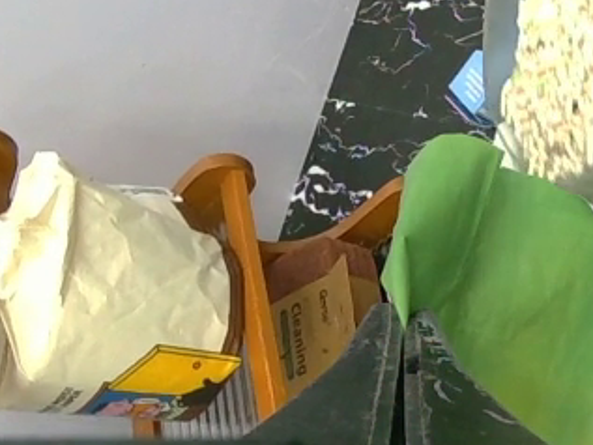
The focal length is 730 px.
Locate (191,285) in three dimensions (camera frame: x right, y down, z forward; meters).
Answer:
(-0.055, 0.034, 0.405)

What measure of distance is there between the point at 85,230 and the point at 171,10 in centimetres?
27.7

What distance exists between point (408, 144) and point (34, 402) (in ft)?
1.099

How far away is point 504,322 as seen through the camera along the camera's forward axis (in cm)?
15.5

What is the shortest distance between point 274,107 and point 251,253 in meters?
0.252

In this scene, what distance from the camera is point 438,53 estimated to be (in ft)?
1.912

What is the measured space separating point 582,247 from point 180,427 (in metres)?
0.349

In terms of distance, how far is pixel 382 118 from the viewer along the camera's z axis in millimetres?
617

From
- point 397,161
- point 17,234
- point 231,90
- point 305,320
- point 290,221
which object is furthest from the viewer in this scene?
point 290,221

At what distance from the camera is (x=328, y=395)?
0.096 m

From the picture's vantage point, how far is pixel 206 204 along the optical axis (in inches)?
19.35

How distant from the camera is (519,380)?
0.156m

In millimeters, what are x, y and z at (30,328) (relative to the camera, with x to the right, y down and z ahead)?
(-123, 50, 365)

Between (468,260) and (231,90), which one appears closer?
(468,260)

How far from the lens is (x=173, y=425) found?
18.46 inches

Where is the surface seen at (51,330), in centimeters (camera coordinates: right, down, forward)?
(-11.3, 5.1, 36.2)

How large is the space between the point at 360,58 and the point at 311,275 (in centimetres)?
23.8

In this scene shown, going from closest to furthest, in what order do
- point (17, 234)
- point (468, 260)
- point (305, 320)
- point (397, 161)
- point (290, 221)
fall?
point (468, 260) → point (17, 234) → point (305, 320) → point (397, 161) → point (290, 221)

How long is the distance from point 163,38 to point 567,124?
446 mm

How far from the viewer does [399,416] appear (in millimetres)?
91

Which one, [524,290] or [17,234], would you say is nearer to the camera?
[524,290]

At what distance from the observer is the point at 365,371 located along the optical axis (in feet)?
0.344
